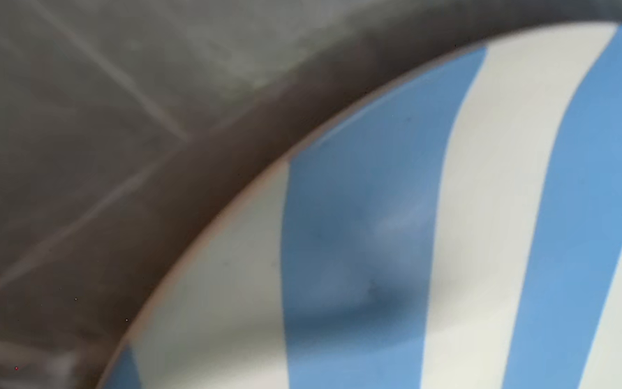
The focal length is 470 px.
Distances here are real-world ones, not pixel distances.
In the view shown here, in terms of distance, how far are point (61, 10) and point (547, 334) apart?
5.30 inches

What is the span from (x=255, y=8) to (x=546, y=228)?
0.270ft

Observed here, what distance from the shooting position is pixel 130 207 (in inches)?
3.08

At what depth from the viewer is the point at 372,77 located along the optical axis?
0.281ft

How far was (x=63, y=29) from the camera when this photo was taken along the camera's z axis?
0.212ft

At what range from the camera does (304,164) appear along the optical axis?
0.080 metres

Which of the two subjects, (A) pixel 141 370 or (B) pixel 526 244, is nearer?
(A) pixel 141 370

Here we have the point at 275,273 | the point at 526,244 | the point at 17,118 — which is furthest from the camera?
the point at 526,244

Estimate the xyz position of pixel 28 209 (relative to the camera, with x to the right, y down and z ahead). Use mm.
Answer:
(-44, 2, 72)

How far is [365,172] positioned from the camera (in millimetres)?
85

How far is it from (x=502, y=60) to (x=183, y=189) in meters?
0.061

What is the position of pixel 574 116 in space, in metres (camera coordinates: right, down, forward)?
(0.055, -0.015, 0.099)

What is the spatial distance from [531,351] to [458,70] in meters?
0.086

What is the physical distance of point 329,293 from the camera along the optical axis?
0.094m

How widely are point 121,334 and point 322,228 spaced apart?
4.2 cm

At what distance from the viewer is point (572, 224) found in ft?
0.377

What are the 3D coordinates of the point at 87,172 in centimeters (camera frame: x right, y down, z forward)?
(-3.5, -0.3, 7.3)

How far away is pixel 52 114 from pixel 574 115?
0.098 metres

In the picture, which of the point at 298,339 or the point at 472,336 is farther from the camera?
the point at 472,336

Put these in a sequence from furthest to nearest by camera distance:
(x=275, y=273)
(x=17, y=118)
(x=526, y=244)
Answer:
(x=526, y=244)
(x=275, y=273)
(x=17, y=118)

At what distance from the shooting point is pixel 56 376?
8.6 centimetres

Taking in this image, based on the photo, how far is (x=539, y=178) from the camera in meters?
0.103

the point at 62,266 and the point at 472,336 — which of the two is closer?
the point at 62,266
